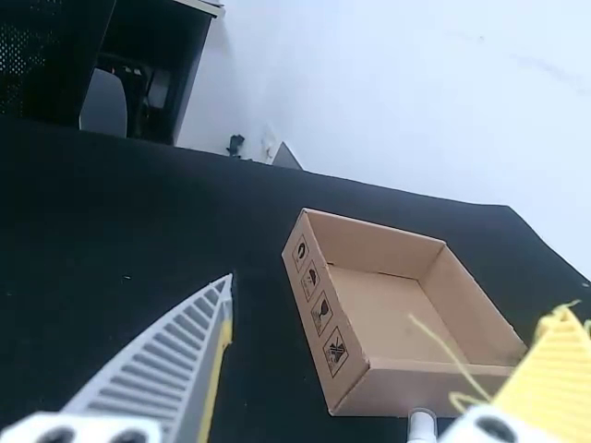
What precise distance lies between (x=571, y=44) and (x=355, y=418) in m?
0.764

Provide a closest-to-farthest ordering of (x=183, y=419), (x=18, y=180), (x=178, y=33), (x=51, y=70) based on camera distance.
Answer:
(x=183, y=419)
(x=18, y=180)
(x=51, y=70)
(x=178, y=33)

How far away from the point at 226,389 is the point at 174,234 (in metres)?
0.149

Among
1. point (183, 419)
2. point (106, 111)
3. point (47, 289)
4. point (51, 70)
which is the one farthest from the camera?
point (106, 111)

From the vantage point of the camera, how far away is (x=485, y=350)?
349 millimetres

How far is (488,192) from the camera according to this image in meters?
0.832

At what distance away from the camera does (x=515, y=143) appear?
0.795 meters

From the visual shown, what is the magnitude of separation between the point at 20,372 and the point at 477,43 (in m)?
0.974

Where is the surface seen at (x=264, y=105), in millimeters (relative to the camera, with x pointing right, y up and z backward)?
(-87, 469, -1783)

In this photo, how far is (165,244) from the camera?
1.135 feet

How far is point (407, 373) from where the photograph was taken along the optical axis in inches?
9.90

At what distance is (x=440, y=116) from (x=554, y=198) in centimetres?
32.8

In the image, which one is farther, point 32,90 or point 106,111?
point 106,111

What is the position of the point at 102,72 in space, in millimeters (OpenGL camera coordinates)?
(-318, 251, -737)

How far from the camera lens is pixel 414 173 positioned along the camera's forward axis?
1009mm

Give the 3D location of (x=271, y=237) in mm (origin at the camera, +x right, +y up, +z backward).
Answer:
(-13, -21, -412)

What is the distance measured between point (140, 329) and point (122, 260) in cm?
6.6

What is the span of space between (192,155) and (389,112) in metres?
0.760

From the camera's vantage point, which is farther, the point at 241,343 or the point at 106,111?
the point at 106,111

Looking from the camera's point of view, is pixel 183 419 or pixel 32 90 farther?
pixel 32 90

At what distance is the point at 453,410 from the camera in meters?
0.294

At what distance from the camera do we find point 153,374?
0.086 m

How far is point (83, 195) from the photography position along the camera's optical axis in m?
0.358
